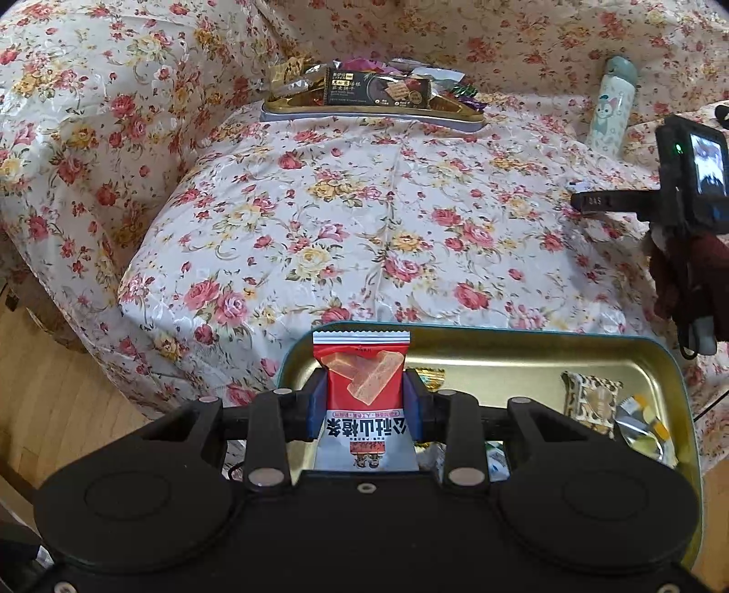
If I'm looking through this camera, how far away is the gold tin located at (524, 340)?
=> 22.1 centimetres
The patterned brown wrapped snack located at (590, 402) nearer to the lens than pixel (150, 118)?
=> yes
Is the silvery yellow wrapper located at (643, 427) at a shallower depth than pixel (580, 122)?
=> yes
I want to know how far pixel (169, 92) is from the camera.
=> 27.6 centimetres
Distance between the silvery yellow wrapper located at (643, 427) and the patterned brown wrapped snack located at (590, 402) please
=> 5.6 centimetres
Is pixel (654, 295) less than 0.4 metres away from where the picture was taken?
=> yes
